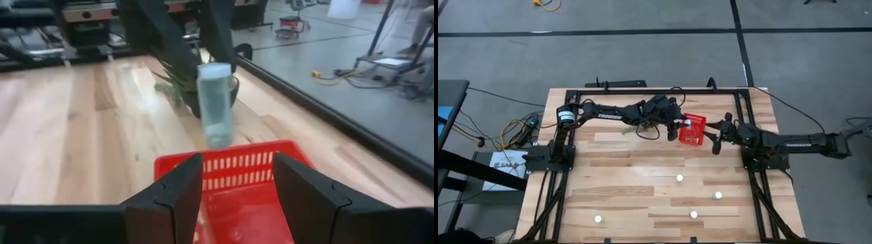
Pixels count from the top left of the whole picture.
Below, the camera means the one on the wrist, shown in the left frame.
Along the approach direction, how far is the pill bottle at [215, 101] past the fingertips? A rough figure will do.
6 centimetres.
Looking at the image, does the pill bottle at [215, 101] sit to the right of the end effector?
No.
